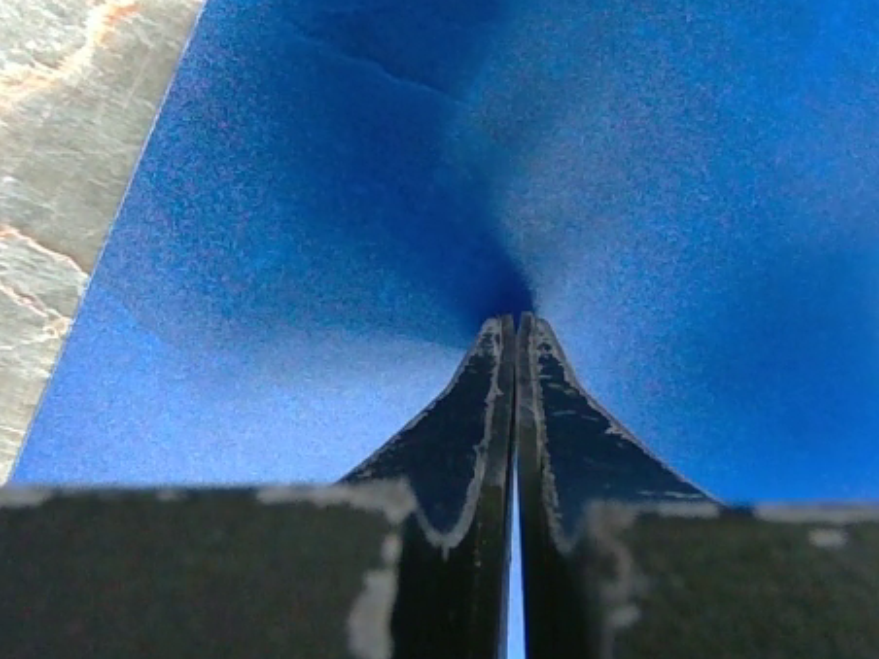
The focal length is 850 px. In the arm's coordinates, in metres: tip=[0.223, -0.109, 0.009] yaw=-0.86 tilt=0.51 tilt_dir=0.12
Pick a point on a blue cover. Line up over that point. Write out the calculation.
Blue cover: pixel (802, 67)
Spot straight below the gripper: (511, 332)
Offset right in the image: about 0.052 m
Offset up in the image: about 0.045 m
Image right, in the arm's axes = (cos(yaw), sin(yaw)) = (cos(-0.86), sin(-0.86)) = (0.652, -0.758)
Image up, in the arm's axes = (-sin(yaw), cos(yaw)) = (0.758, 0.652)
Move = offset right * image right + offset up * image up = 0.052 * (0.652, -0.758) + 0.045 * (0.758, 0.652) = (0.068, -0.010) m
Goal = tip + move = (0.223, -0.109) + (0.068, -0.010) = (0.291, -0.119) m
Distance to move = sqrt(0.068^2 + (-0.010)^2) = 0.069 m
Lined up already (within 0.02 m)? 0.069 >= 0.02, so no
